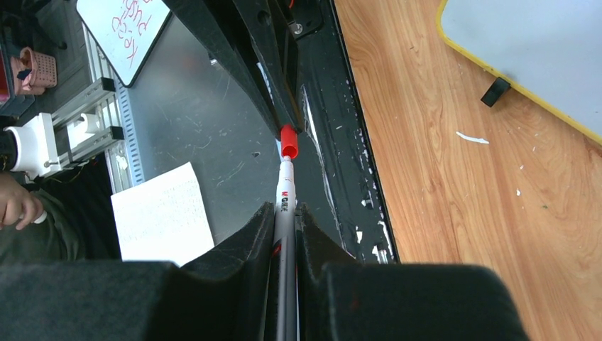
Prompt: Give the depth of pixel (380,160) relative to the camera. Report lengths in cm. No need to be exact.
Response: Roughly 38 cm.

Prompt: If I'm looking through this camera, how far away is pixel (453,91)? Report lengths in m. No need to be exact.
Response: Roughly 0.34 m.

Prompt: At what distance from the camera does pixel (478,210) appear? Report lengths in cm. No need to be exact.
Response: Roughly 33 cm.

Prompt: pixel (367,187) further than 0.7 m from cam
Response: Nope.

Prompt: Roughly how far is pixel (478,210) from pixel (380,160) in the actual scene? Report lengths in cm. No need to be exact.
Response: Roughly 12 cm.

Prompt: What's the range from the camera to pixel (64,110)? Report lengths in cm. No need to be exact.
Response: Roughly 75 cm.

